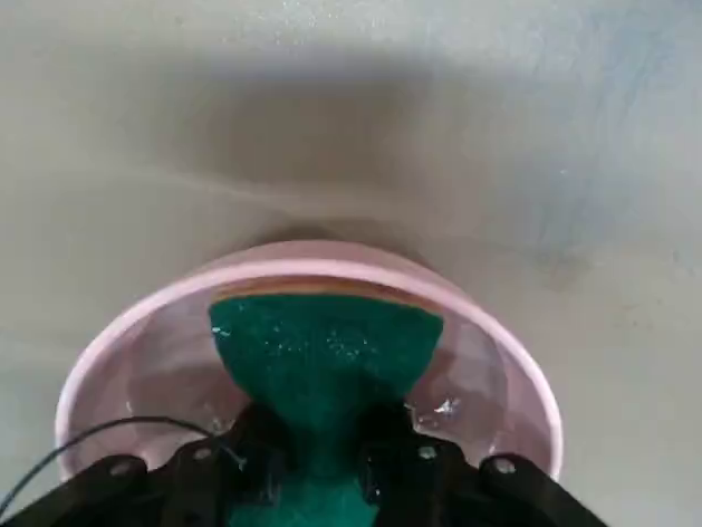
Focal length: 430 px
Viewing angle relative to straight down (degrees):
25
